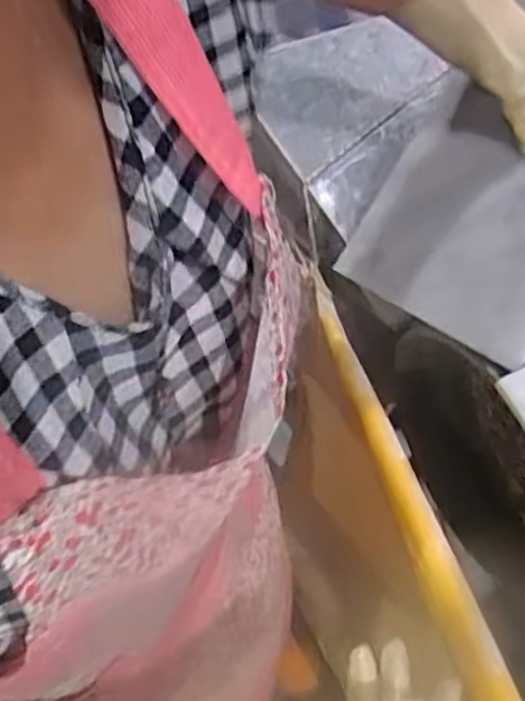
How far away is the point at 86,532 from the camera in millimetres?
231

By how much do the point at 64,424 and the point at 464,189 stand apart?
454 millimetres

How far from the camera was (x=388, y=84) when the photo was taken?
775 mm

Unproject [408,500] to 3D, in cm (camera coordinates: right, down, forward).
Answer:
(11.6, 12.0, 57.6)

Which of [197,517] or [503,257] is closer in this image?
[197,517]

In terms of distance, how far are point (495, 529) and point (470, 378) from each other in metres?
0.164

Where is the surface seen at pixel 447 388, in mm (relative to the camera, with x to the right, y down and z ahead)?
(199, 42, 784)

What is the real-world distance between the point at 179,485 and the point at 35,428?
44 mm

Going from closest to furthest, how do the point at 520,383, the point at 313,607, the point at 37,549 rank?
1. the point at 37,549
2. the point at 520,383
3. the point at 313,607

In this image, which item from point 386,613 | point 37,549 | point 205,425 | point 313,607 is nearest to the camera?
point 37,549

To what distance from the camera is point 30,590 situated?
0.226m

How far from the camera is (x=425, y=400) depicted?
80.2 centimetres

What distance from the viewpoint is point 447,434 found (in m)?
0.788

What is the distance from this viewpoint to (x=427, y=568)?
0.547 m

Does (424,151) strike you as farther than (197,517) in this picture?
Yes

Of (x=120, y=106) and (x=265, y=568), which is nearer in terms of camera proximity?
(x=120, y=106)

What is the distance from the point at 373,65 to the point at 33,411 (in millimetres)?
668

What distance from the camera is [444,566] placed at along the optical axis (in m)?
0.540

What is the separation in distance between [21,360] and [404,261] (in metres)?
0.439

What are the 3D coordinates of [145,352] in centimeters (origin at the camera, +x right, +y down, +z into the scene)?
(-3.9, 0.2, 26.4)

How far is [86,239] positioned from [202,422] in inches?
4.45

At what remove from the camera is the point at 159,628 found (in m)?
0.451

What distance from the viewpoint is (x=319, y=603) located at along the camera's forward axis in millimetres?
974
